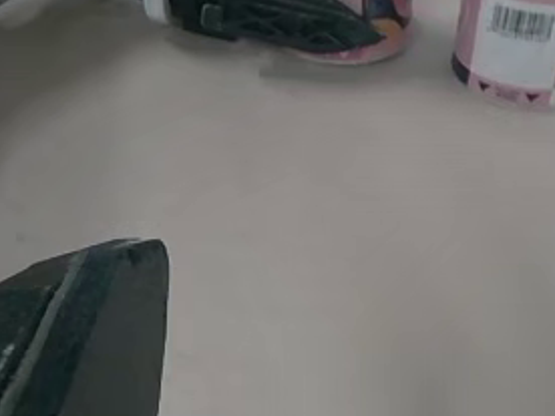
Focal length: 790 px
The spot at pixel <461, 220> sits three hundred millimetres from the camera.
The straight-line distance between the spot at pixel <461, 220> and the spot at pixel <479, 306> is forty-six millimetres.
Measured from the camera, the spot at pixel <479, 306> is two hundred sixty-four millimetres away.
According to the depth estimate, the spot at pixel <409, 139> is three hundred forty-two millimetres from the camera.
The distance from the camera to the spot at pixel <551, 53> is three hundred forty-eight millimetres.
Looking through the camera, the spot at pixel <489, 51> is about three hundred sixty millimetres away.
